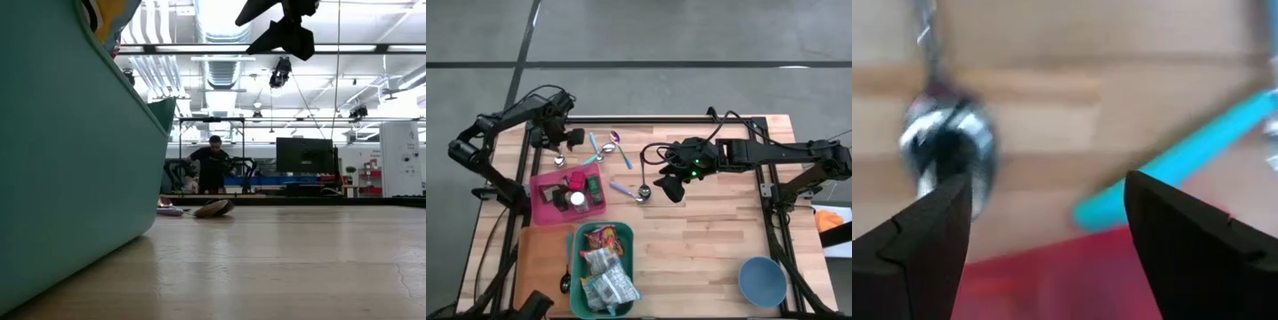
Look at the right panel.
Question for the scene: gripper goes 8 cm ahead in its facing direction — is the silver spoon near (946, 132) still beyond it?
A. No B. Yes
A. No
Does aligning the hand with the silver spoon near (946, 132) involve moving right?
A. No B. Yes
A. No
